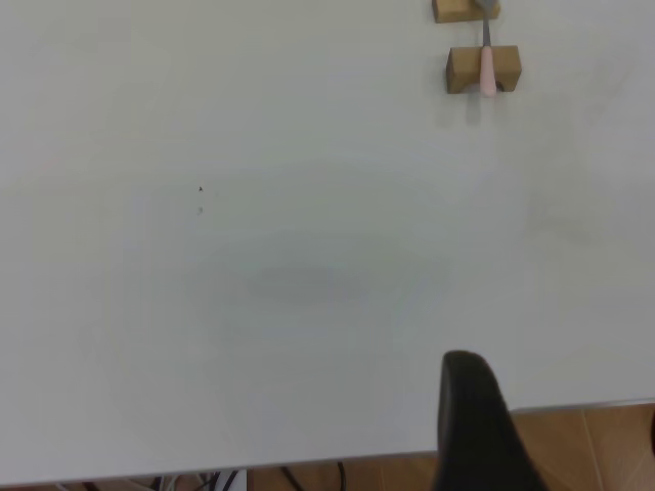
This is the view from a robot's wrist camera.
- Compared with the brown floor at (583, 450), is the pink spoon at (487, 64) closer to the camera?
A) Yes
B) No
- A
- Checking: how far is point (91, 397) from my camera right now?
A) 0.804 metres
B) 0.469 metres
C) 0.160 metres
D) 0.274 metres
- B
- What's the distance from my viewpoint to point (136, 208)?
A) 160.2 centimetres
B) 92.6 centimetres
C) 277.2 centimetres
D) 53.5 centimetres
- D
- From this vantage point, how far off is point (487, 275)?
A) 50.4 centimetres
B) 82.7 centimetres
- A
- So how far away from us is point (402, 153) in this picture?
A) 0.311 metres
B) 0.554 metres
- B
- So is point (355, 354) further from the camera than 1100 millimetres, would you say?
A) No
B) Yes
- A
